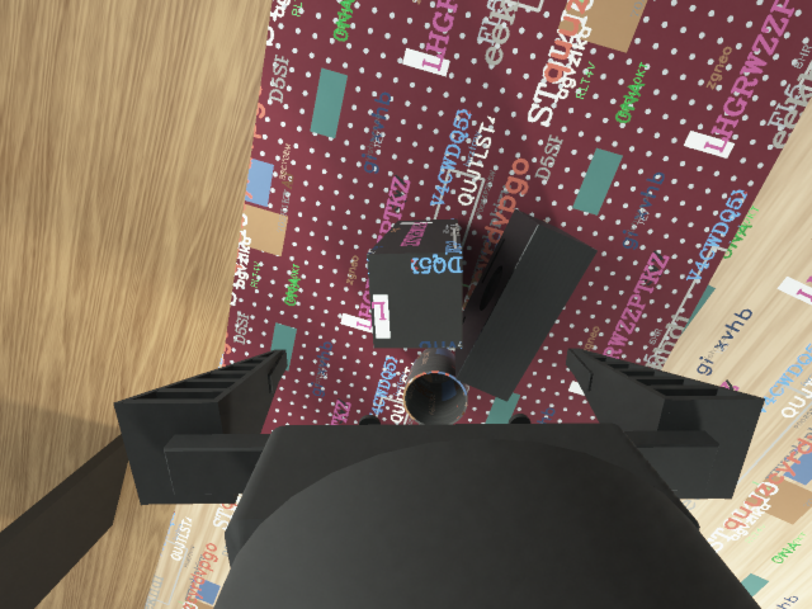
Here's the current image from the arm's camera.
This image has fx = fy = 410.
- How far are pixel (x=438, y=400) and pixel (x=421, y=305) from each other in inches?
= 6.3
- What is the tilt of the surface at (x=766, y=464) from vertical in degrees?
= 90
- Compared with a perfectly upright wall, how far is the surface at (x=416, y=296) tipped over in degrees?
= 90
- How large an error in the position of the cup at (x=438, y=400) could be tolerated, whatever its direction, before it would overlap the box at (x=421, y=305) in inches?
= 2.0
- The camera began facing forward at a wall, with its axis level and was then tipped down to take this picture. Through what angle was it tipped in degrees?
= 71
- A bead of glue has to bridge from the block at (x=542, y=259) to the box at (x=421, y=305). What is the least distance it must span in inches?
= 0.6
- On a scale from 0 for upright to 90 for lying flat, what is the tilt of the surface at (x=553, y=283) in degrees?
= 90
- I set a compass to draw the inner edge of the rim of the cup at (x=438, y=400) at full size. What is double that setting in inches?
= 1.8
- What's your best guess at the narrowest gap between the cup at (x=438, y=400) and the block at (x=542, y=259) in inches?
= 0.5
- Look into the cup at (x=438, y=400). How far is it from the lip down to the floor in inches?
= 2.2
